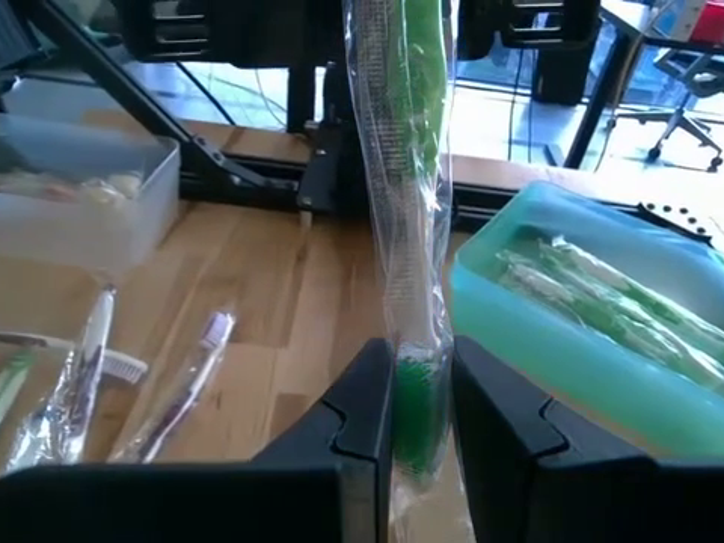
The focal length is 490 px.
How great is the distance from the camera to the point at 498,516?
7.0 centimetres

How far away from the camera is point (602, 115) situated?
2.355 m

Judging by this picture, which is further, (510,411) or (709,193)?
(709,193)

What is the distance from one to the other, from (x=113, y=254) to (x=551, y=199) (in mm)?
398

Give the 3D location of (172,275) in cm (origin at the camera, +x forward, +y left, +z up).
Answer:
(41.0, 15.6, -0.3)

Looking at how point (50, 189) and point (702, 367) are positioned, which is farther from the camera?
point (50, 189)

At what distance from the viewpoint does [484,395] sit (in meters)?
0.075

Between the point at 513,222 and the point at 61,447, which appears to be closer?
the point at 61,447

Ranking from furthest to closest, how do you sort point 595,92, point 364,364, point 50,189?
1. point 595,92
2. point 50,189
3. point 364,364

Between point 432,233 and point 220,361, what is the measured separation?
0.283 meters

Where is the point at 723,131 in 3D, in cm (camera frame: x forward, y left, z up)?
(315.3, -241.8, 93.4)

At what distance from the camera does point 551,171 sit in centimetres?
63.6

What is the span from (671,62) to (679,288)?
287.3cm

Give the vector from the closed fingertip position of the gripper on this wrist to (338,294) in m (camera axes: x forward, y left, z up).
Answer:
(0.304, 0.034, -0.001)

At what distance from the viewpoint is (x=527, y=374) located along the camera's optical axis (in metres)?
0.369

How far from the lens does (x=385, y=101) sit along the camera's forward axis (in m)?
0.095

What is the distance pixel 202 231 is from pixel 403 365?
40.3 cm

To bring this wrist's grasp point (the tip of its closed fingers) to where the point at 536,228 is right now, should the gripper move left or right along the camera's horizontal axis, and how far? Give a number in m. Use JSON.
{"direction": "right", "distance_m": 0.159}

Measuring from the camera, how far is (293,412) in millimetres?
321

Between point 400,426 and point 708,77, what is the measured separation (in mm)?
3328

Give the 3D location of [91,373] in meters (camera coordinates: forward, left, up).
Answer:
(0.315, 0.172, -0.065)

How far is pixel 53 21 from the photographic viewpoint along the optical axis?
1.313ft

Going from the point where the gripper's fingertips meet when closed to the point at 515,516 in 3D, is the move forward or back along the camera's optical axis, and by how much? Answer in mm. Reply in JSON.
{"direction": "back", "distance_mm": 44}

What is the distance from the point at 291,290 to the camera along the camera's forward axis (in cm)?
41.1

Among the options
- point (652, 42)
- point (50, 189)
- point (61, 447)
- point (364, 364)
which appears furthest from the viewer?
point (652, 42)

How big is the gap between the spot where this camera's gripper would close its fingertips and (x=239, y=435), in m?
0.231

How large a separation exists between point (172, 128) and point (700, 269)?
50.7 centimetres
